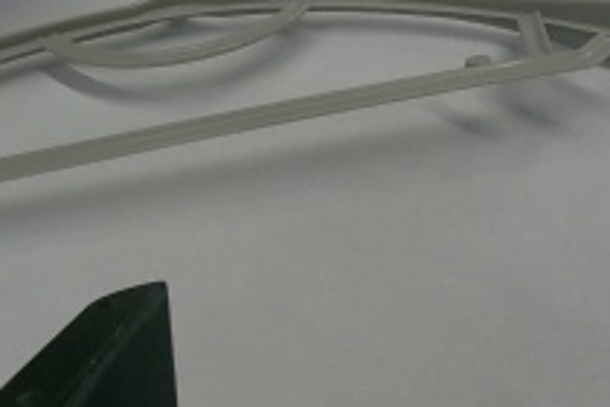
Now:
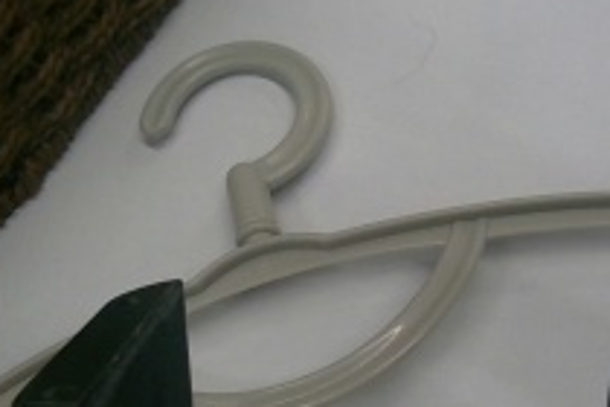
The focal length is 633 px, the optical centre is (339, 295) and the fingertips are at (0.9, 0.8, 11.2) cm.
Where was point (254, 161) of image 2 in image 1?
out of view
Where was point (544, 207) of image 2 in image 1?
out of view
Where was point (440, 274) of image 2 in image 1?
[277, 19]
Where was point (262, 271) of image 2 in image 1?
[175, 10]
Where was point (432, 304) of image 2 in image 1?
[268, 31]
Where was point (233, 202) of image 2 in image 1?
out of view
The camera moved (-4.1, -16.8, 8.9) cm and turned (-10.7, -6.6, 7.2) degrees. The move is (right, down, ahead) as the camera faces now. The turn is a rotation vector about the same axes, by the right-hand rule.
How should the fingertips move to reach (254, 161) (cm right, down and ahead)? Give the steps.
Same point in image 1: out of view, so can't triangulate
Depth ≈ 19.5 cm
Right of the camera = (x - centre x) · depth / focal length = (254 - 339) · 19.5 / 633 = -2.6 cm
Down from the camera = (y - centre y) · depth / focal length = (161 - 295) · 19.5 / 633 = -4.1 cm
Offset = (right, down, depth) - fingertips = (-2.6, -4.1, 19.5) - (0.9, 0.8, 11.2) = (-3.5, -4.9, 8.3) cm
Between the fingers? no
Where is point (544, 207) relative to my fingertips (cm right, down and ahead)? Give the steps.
Same point in image 1: out of view, so can't triangulate
Depth ≈ 17.2 cm
Right of the camera = (x - centre x) · depth / focal length = (544 - 339) · 17.2 / 633 = 5.6 cm
Down from the camera = (y - centre y) · depth / focal length = (207 - 295) · 17.2 / 633 = -2.4 cm
Offset = (right, down, depth) - fingertips = (5.6, -2.4, 17.2) - (0.9, 0.8, 11.2) = (4.7, -3.2, 6.0) cm
Between the fingers? no
